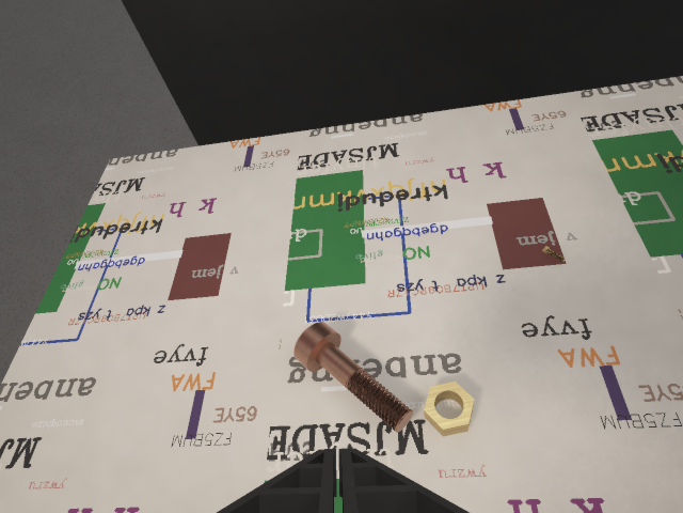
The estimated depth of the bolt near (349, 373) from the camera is 28 cm.
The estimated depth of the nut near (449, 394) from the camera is 28 cm.
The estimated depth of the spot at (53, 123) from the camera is 214 cm.
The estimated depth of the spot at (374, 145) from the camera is 44 cm.
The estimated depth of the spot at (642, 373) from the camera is 27 cm.
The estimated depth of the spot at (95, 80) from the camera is 233 cm.
